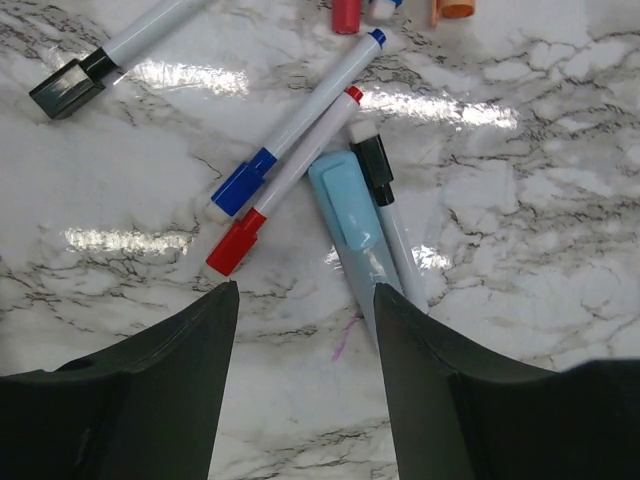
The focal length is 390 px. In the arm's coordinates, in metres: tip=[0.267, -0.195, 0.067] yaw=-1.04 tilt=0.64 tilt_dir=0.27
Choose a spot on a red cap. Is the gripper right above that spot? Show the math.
Red cap: at (241, 237)
Going straight down, the gripper lands at: (290, 255)
Error right in the image ≈ -0.025 m
Error up in the image ≈ 0.013 m
Image right, in the arm's axes = (cos(yaw), sin(yaw)) = (cos(-1.04), sin(-1.04)) = (0.506, -0.862)
Image up, in the arm's axes = (-sin(yaw), cos(yaw)) = (0.862, 0.506)
Move = error right · image right + error up · image up = -0.025 · (0.506, -0.862) + 0.013 · (0.862, 0.506) = (-0.001, 0.028) m
Goal = tip + move = (0.267, -0.195) + (-0.001, 0.028) = (0.266, -0.167) m
Distance to move = √((-0.001)² + 0.028²) = 0.028 m
Lined up (within 0.02 m)? 0.028 ≥ 0.02, so no
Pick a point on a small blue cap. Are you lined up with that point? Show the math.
Small blue cap: at (376, 34)
Going straight down, the gripper lands at: (290, 255)
Error right in the image ≈ 0.038 m
Error up in the image ≈ 0.101 m
Image right, in the arm's axes = (cos(yaw), sin(yaw)) = (cos(-1.04), sin(-1.04)) = (0.506, -0.862)
Image up, in the arm's axes = (-sin(yaw), cos(yaw)) = (0.862, 0.506)
Move = error right · image right + error up · image up = 0.038 · (0.506, -0.862) + 0.101 · (0.862, 0.506) = (0.106, 0.018) m
Goal = tip + move = (0.267, -0.195) + (0.106, 0.018) = (0.373, -0.177) m
Distance to move = √(0.106² + 0.018²) = 0.108 m
Lined up (within 0.02 m)? 0.108 ≥ 0.02, so no
